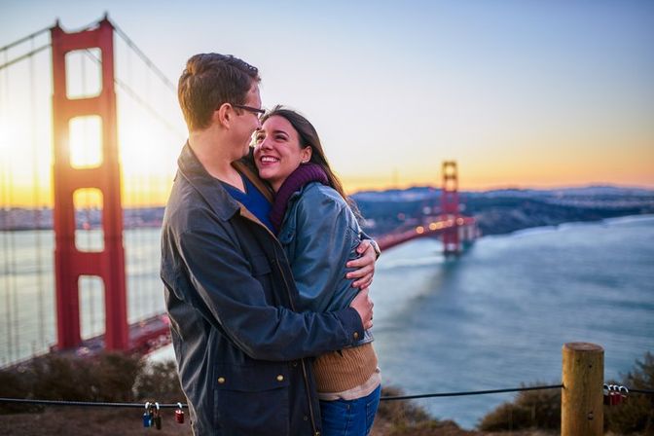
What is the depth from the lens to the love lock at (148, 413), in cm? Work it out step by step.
Edge pixels: (148, 401), (148, 427)
Actual size across the line of sight ~ 8.2 cm
Size in the image = 427 - 401 = 26 px
Focal length ~ 560 px
Depth = focal length * actual size / size in the image = 560 * 8.2 / 26 = 176.6 cm
